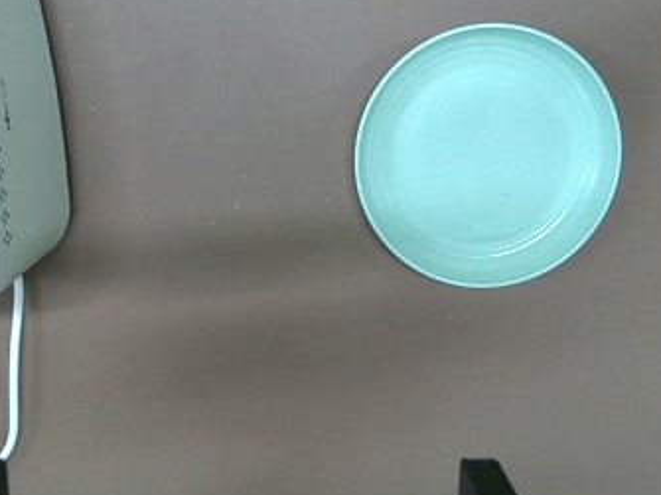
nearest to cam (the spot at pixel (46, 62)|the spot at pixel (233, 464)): The spot at pixel (46, 62).
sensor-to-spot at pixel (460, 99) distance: 578 millimetres.
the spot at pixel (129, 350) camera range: 622 millimetres.
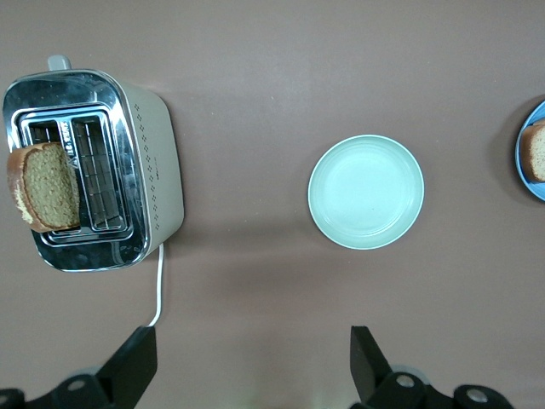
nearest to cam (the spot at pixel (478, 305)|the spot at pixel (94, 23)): The spot at pixel (94, 23).
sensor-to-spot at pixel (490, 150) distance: 570 millimetres.
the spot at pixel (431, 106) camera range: 558 millimetres.
